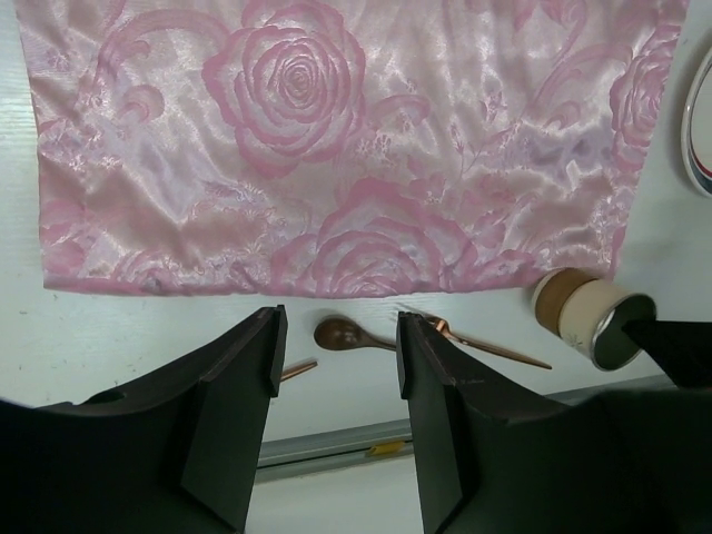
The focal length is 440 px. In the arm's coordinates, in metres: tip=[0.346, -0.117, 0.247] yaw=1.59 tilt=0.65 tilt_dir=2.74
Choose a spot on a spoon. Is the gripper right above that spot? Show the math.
Spoon: at (337, 333)
Where the gripper would land: (268, 213)
Error right in the picture ≈ 0.057 m
Error up in the picture ≈ -0.114 m
Picture right, in the arm's axes = (cos(yaw), sin(yaw)) = (cos(1.59), sin(1.59)) = (-0.019, 1.000)
Picture up, in the arm's axes = (-sin(yaw), cos(yaw)) = (-1.000, -0.019)
Move = error right · picture right + error up · picture up = 0.057 · (-0.019, 1.000) + (-0.114) · (-1.000, -0.019) = (0.113, 0.059) m
Target = tip + move = (0.346, -0.117) + (0.113, 0.059) = (0.459, -0.058) m
Distance to move = √(0.113² + 0.059²) = 0.127 m
Lined up (within 0.02 m)? 0.127 ≥ 0.02, so no
